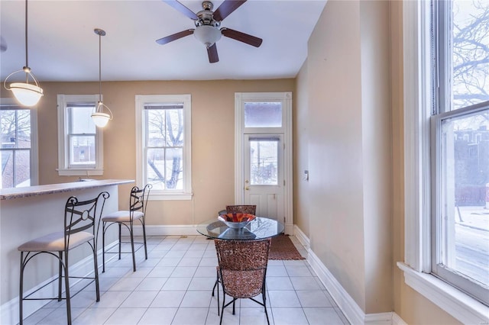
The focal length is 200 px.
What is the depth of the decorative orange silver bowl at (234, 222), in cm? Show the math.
Edge pixels: (217, 217), (256, 217)
Real span ≈ 38.6 cm
Span in pixels = 256 − 217 = 39 px
Depth = focal length × real span ÷ span in pixels = 200 × 38.6 ÷ 39 = 197.9 cm
